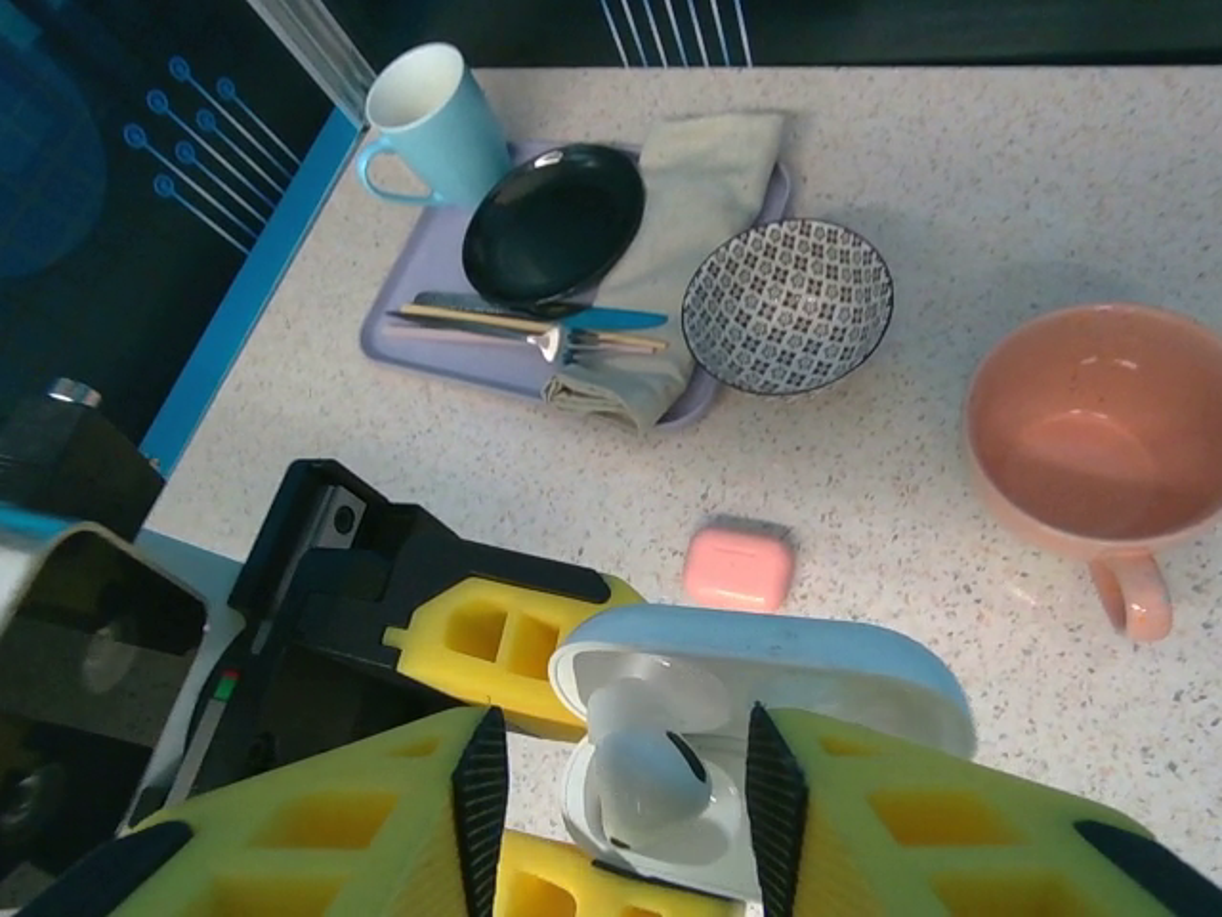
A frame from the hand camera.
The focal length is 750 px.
Query: From where the camera stands, is the patterned bowl or the lilac tray closer?
Result: the patterned bowl
Query: From this vantage point, how far off is the pink case at pixel (739, 572)? Report lengths in inches.
Result: approx. 16.3 in
Query: Looking at this photo, what's the depth of the white charging case at pixel (718, 663)? Report lengths in inches.
Result: approx. 4.2 in
Query: For my lab report, what is the width of the patterned bowl? Report lengths in inches.
Result: approx. 4.6 in
